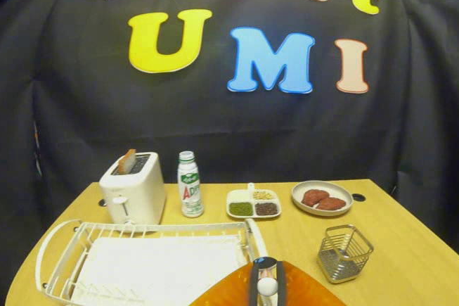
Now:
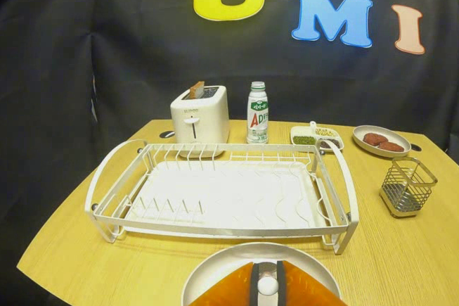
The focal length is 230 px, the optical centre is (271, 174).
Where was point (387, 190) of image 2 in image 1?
[324, 257]
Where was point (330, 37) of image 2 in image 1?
[268, 86]
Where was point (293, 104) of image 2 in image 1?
[231, 162]
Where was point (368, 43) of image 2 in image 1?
[308, 87]
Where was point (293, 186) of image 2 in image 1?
[226, 263]
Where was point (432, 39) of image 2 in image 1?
[377, 73]
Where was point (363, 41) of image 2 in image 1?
[302, 87]
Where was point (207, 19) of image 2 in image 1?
[142, 71]
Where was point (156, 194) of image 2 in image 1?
[93, 280]
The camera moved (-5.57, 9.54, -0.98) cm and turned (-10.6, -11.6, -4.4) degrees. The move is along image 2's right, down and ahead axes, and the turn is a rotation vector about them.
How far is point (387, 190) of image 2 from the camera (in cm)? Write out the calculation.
In image 1: (324, 257)
Lens distortion: too large to triangulate
Depth by eye ≈ 41.2 cm
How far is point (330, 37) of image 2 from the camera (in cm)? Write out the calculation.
In image 1: (268, 86)
Lens distortion: too large to triangulate
Depth by eye ≈ 74.5 cm
